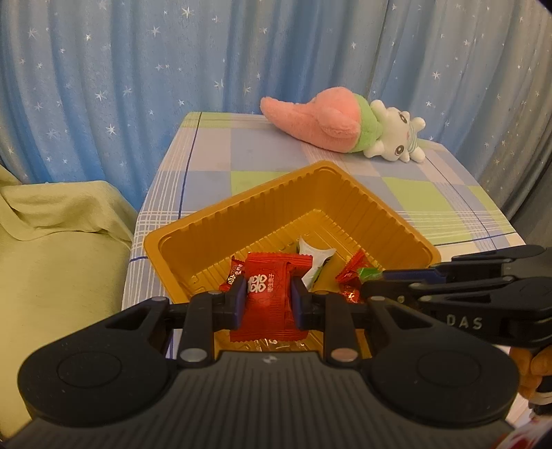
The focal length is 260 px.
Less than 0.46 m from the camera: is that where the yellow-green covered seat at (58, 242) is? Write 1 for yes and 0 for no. 0
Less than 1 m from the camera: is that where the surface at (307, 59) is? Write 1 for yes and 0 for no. 1
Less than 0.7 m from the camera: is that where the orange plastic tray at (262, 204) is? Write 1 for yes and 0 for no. 1
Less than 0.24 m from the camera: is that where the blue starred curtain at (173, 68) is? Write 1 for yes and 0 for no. 0
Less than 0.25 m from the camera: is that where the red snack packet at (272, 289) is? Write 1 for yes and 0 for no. 1
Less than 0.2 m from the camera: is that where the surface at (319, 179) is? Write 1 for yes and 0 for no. 0
